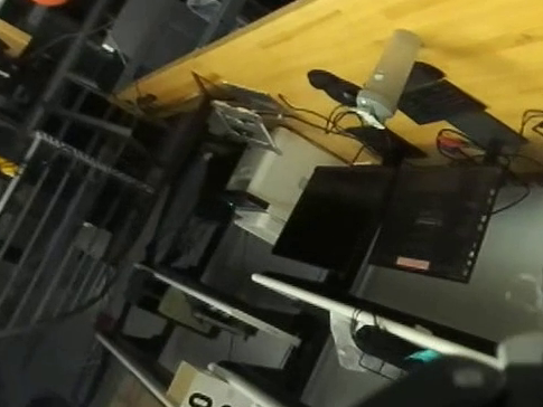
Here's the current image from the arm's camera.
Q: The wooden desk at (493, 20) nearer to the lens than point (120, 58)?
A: Yes.
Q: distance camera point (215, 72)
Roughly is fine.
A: 299 centimeters.
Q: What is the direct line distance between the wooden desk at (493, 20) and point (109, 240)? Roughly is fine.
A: 314 centimeters.
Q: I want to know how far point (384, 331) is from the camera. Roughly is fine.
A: 208 centimeters.
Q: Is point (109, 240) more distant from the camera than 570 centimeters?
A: No.
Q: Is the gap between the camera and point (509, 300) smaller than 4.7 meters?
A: Yes.
